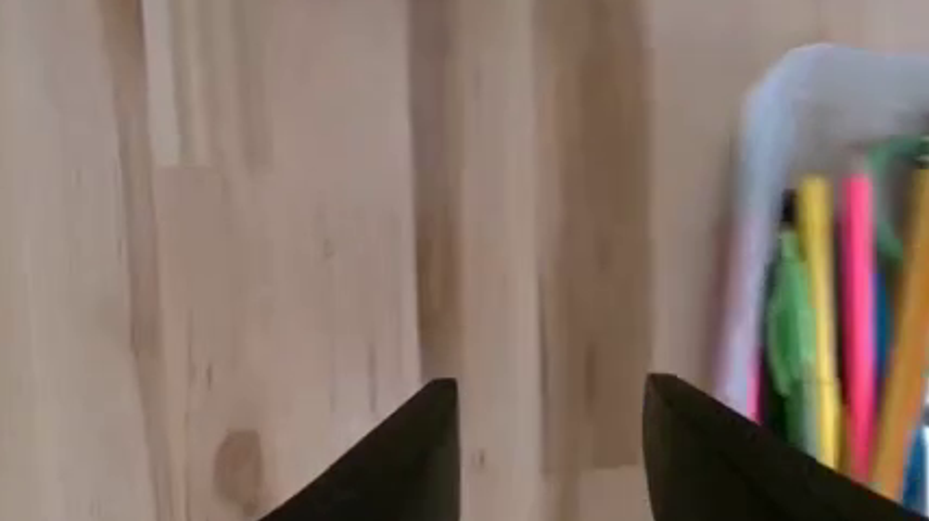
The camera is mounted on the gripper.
| axial distance tip to the pink pencil @ column 856, row 252 | 14.1 centimetres |
| the pink pencil @ column 856, row 252 horizontal side vs hand | right |
